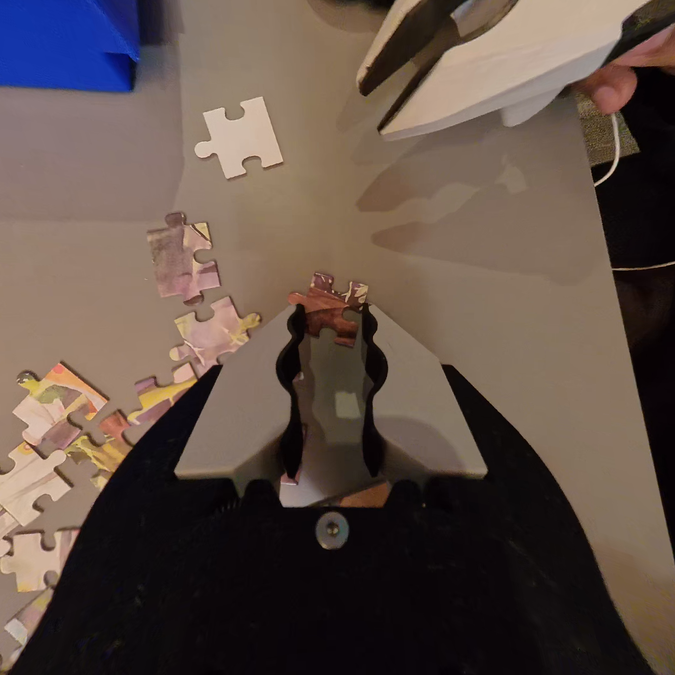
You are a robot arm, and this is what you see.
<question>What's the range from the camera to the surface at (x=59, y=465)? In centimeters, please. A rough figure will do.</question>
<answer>15</answer>
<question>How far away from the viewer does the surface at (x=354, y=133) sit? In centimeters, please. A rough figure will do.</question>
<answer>15</answer>
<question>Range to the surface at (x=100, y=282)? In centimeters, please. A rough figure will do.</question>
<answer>15</answer>
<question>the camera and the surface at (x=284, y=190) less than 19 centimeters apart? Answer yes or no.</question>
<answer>Yes</answer>
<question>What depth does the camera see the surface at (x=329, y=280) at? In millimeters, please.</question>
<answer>155</answer>
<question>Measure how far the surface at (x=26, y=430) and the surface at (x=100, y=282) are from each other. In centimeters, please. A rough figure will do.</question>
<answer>9</answer>
